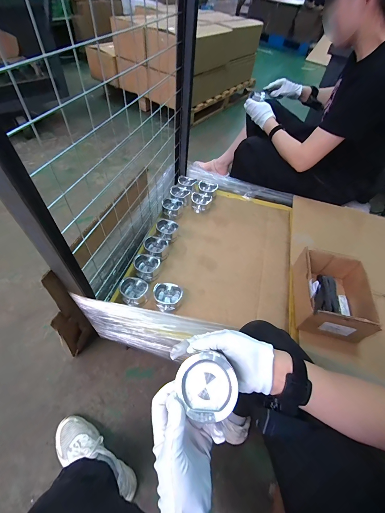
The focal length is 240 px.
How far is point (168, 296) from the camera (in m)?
0.625
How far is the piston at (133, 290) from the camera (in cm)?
65.7
